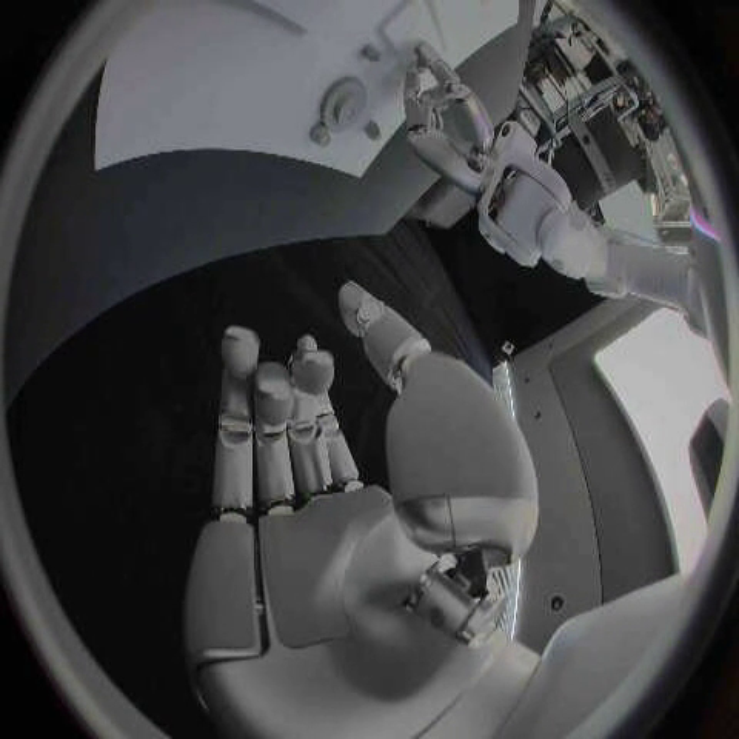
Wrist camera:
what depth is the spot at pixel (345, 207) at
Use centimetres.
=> roughly 41.2 cm
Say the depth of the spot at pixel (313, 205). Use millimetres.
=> roughly 327 mm
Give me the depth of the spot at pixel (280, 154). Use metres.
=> roughly 0.184 m
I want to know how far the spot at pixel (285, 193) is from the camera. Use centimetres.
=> roughly 25.2 cm
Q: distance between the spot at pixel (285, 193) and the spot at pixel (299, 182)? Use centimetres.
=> roughly 2.4 cm
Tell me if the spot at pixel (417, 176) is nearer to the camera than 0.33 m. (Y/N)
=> N
